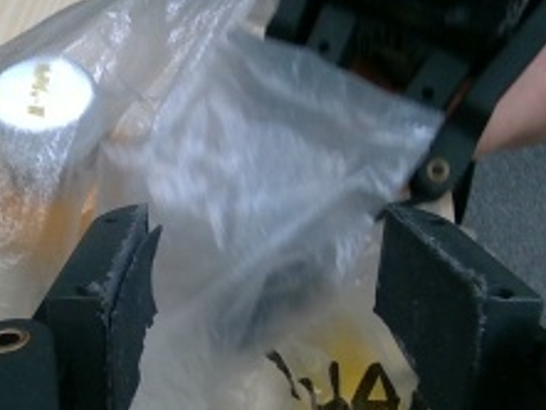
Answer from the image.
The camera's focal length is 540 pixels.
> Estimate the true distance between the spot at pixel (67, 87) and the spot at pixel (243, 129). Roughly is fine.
5 cm
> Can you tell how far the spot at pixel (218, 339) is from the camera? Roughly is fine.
13 cm
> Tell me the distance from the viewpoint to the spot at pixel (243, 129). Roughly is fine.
14 cm
